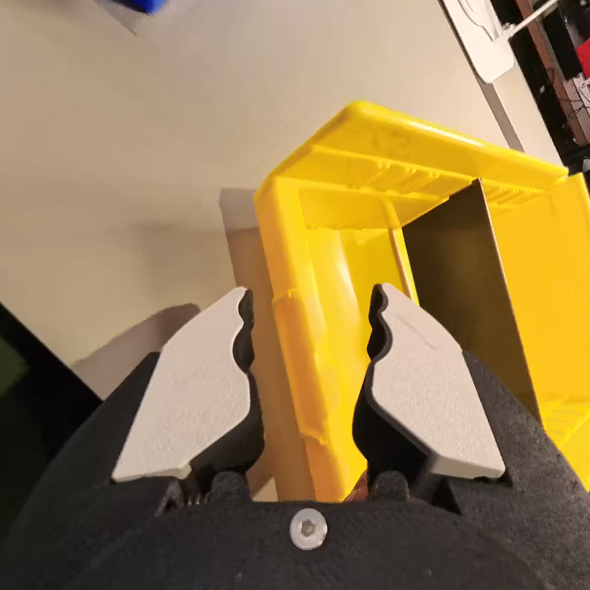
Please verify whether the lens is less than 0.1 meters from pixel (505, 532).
Yes

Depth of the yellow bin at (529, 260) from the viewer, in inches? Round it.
12 inches

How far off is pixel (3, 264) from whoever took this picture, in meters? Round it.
0.15 meters

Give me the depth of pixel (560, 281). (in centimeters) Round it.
29 centimeters

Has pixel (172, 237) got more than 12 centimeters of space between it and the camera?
Yes

